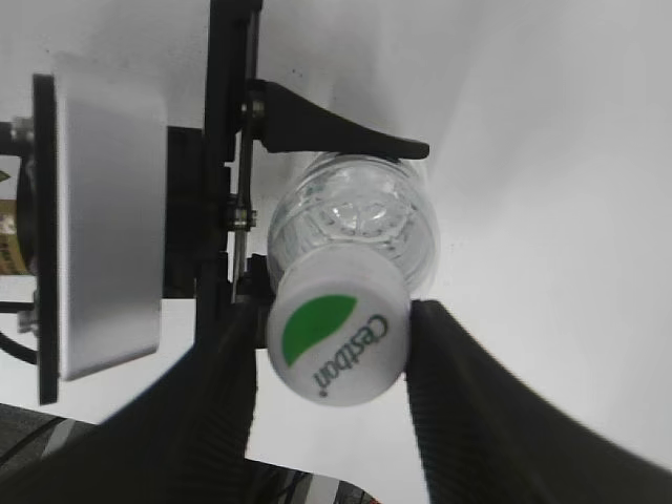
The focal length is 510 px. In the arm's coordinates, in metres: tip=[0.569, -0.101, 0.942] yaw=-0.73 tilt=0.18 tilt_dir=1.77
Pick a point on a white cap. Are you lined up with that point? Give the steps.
White cap: at (337, 331)
Spot straight below the gripper: (333, 341)
Offset right in the picture ≈ 0.003 m
Offset up in the picture ≈ 0.009 m
Picture right, in the arm's axes = (cos(yaw), sin(yaw)) = (cos(-0.73), sin(-0.73)) = (0.745, -0.667)
Picture up, in the arm's axes = (-sin(yaw), cos(yaw)) = (0.667, 0.745)
Move = offset right × picture right + offset up × picture up = 0.003 × (0.745, -0.667) + 0.009 × (0.667, 0.745) = (0.008, 0.005) m
Goal = tip + move = (0.569, -0.101) + (0.008, 0.005) = (0.577, -0.096) m
Distance to move = √(0.008² + 0.005²) = 0.009 m
Lined up (within 0.02 m)? 0.009 < 0.02, so yes
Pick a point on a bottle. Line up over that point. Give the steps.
Bottle: at (351, 299)
Spot straight below the gripper: (333, 341)
Offset right in the picture ≈ 0.006 m
Offset up in the picture ≈ 0.016 m
Picture right, in the arm's axes = (cos(yaw), sin(yaw)) = (cos(-0.73), sin(-0.73)) = (0.745, -0.667)
Picture up, in the arm's axes = (-sin(yaw), cos(yaw)) = (0.667, 0.745)
Move = offset right × picture right + offset up × picture up = 0.006 × (0.745, -0.667) + 0.016 × (0.667, 0.745) = (0.015, 0.008) m
Goal = tip + move = (0.569, -0.101) + (0.015, 0.008) = (0.584, -0.093) m
Distance to move = √(0.015² + 0.008²) = 0.017 m
Lined up before the move (within 0.02 m)? 0.017 < 0.02, so yes
